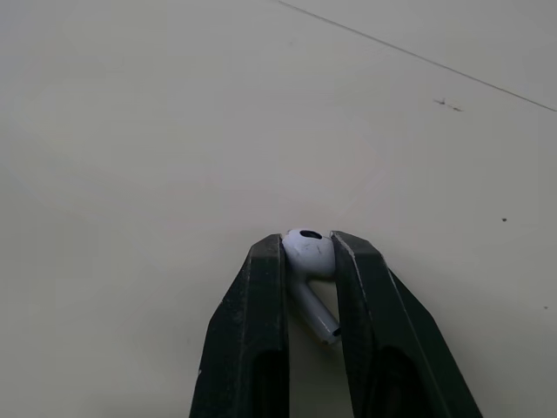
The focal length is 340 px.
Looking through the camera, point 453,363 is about 2.3 inches away.
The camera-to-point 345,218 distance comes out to 4.2 inches.
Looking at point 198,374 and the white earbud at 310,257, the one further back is the white earbud at 310,257.
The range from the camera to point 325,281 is 3.7 inches.
